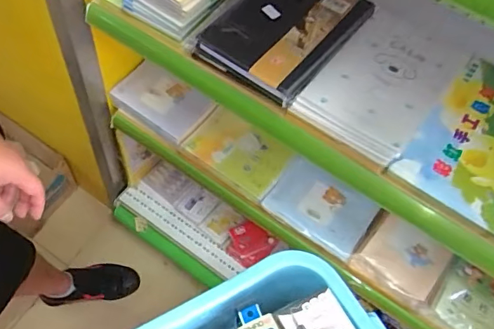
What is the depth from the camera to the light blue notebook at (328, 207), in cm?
85.2
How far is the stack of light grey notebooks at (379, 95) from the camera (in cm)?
60.7
